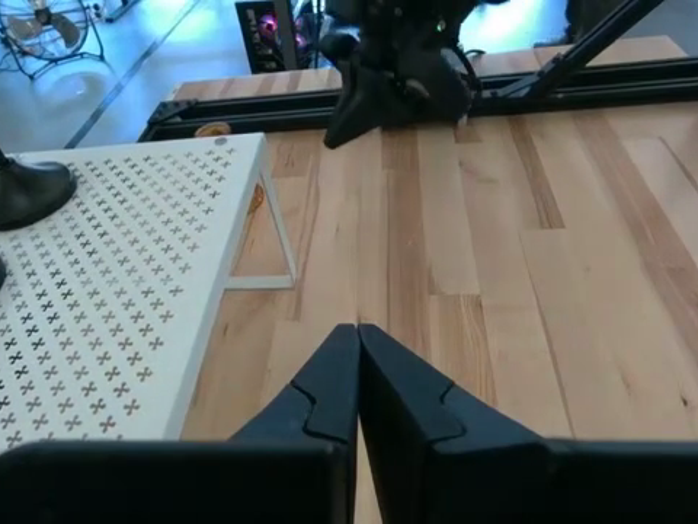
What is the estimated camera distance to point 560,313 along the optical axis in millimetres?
407

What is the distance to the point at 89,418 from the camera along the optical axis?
19.7 cm

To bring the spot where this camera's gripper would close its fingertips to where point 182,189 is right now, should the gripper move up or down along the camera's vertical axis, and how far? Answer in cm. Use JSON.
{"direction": "up", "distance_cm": 6.9}

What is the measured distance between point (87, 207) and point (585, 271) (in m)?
0.413

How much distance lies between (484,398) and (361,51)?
29.9 cm

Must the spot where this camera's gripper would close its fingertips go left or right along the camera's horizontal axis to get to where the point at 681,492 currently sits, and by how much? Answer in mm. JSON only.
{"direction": "right", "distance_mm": 23}

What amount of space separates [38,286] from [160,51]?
3.790m

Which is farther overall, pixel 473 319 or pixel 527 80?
pixel 527 80

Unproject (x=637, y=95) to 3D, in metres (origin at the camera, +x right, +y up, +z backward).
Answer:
(0.359, 0.208, -0.612)

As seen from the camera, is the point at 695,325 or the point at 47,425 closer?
the point at 47,425

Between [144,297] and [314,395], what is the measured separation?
0.202 m

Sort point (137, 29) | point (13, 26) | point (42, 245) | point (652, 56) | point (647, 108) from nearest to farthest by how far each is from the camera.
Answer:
point (42, 245) < point (647, 108) < point (652, 56) < point (13, 26) < point (137, 29)

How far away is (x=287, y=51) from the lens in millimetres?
1921

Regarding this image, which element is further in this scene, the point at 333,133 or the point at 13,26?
the point at 13,26

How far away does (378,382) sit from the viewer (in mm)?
81

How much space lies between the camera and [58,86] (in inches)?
126.92

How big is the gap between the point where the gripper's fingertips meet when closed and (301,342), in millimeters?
310

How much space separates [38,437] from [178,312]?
0.265 ft

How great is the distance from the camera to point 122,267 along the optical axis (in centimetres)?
26.2

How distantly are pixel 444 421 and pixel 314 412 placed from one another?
17mm

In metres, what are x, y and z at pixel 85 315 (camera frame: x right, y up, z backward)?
(-0.140, -0.028, -0.239)

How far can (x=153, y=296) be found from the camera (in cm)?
24.3

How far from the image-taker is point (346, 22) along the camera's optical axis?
393mm

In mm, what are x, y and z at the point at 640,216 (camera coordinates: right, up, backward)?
(284, 45, -479)

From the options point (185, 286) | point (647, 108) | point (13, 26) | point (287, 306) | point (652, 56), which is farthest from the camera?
point (13, 26)

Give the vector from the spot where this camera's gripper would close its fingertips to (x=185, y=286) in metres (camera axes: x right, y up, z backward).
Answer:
(-0.090, 0.007, -0.137)

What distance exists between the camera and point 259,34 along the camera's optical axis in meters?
2.421
